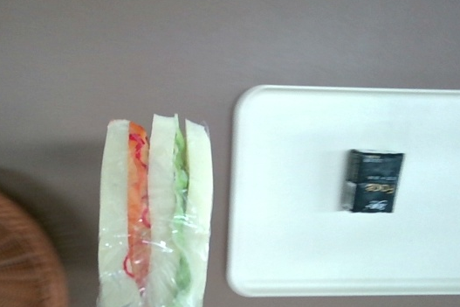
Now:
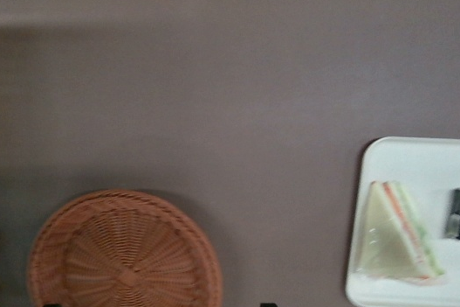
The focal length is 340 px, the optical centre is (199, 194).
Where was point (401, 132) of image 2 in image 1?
[283, 79]
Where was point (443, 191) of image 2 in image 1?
[337, 154]
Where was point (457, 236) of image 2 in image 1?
[351, 208]
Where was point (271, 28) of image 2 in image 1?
out of view
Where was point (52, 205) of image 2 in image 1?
out of view
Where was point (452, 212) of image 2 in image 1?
[347, 178]
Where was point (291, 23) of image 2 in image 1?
out of view
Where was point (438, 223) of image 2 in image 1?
[333, 192]
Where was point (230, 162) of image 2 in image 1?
[68, 125]
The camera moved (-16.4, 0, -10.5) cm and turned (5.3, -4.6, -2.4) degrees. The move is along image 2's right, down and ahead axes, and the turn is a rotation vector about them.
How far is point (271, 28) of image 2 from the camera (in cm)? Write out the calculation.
In image 1: out of view, so can't triangulate
Estimated depth ≈ 47.6 cm
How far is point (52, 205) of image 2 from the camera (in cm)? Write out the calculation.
In image 1: out of view, so can't triangulate
Estimated depth ≈ 54.5 cm
